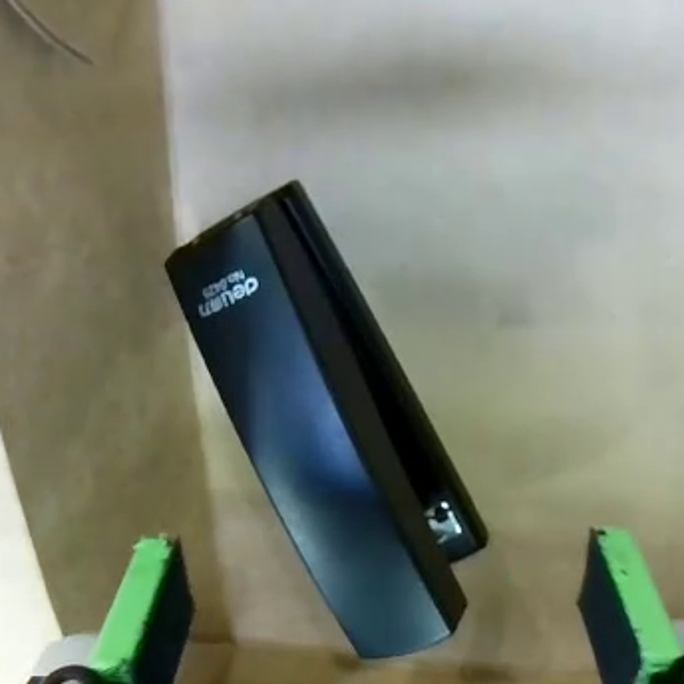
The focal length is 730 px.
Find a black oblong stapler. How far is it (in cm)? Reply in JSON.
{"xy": [331, 428], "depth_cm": 16.6}
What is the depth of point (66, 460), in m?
0.152
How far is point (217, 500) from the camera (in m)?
0.230
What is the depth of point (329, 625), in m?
0.243
